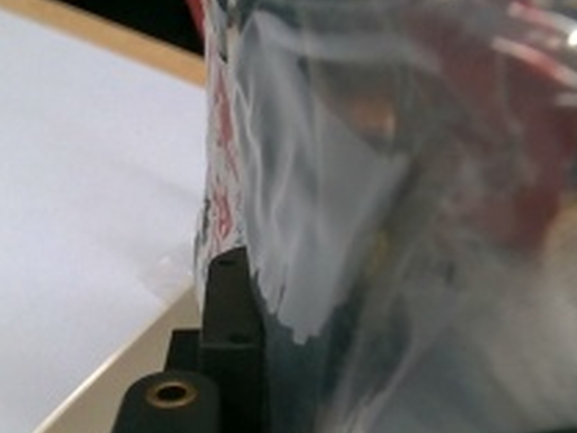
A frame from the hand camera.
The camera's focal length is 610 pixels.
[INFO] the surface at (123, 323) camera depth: 318 mm
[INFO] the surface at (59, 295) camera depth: 324 mm
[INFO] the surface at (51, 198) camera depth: 380 mm
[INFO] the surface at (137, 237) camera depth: 368 mm
